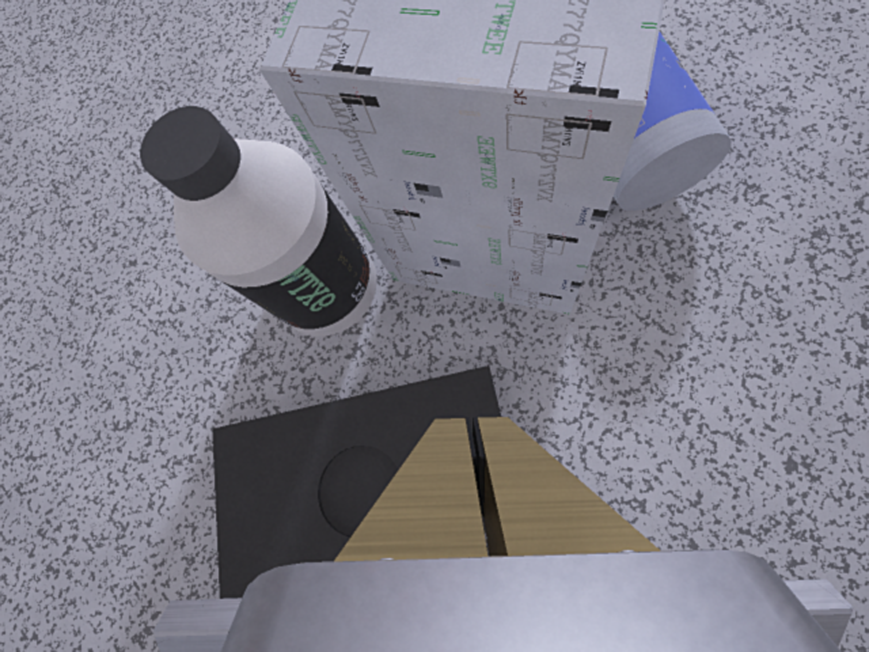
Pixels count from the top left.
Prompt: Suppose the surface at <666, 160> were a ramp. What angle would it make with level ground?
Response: 90 degrees

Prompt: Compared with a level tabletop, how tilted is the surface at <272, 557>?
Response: 0 degrees

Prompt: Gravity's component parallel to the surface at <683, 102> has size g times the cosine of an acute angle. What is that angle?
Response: 77 degrees

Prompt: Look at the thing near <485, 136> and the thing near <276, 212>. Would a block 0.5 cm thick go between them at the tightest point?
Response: yes

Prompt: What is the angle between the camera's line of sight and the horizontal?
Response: 71 degrees

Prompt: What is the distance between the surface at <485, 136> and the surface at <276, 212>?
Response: 9.1 cm

